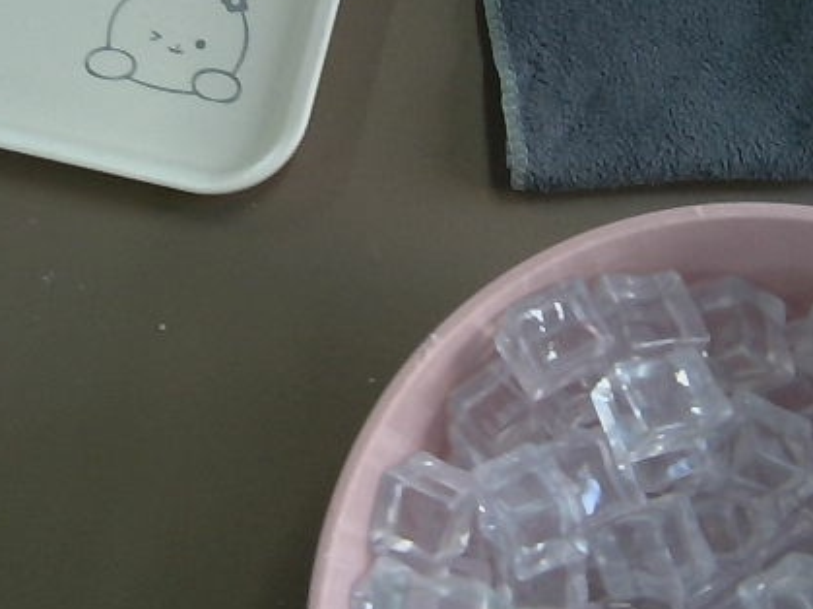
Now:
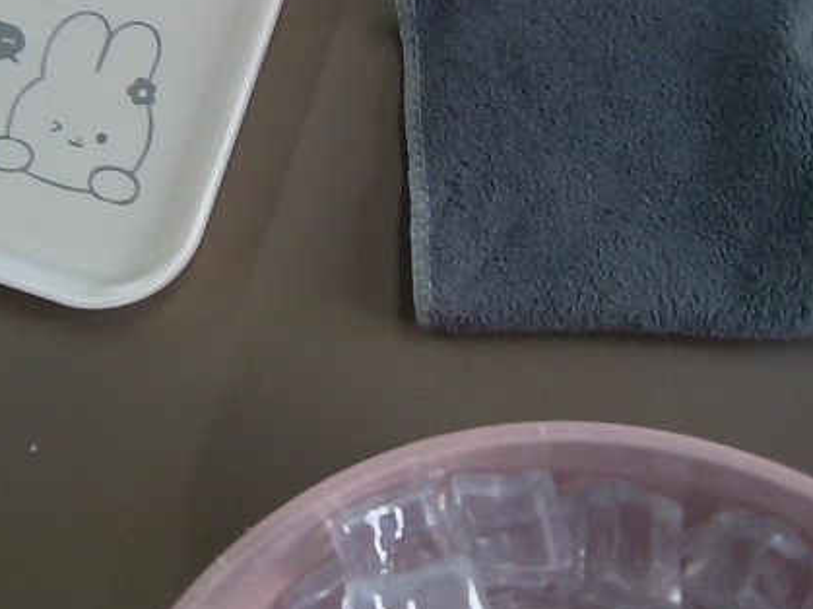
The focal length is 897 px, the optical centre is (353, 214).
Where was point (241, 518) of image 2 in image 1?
[364, 370]
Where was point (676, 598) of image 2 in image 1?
[790, 369]
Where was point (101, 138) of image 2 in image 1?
[200, 44]
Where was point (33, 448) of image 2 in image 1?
[162, 327]
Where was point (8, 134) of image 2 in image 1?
[109, 45]
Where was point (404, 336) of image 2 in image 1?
[498, 202]
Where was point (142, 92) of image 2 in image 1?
[235, 0]
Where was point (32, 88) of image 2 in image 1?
[128, 2]
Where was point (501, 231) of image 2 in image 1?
[582, 101]
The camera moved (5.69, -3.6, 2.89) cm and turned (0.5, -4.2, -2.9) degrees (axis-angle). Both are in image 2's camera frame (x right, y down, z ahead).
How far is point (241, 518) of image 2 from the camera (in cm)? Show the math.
Same point in image 1: (364, 370)
Lens distortion: small
Without the rotation = (364, 370) rotated by (-0.5, 4.2, 2.9) degrees = (422, 381)
Shift in x = 422 - 241 = 181 px
Pixels from centre = 422 - 353 = 69 px
Depth = (focal length * move right - pixels from centre * move ahead) / shift = (897 * 5.69 - 69 * 2.89) / 181 = (5103.93 - 199.41) / 181 = 4904.52 / 181 = 27.1 cm
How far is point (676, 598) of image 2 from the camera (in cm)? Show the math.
Same point in image 1: (790, 369)
Lens distortion: small
Without the rotation = (790, 369) rotated by (-0.5, 4.2, 2.9) degrees = (866, 408)
Shift in x = 866 - 676 = 190 px
Pixels from centre = 866 - 353 = 513 px
Depth = (focal length * move right - pixels from centre * move ahead) / shift = (897 * 5.69 - 513 * 2.89) / 190 = (5103.93 - 1482.57) / 190 = 3621.36 / 190 = 19.1 cm
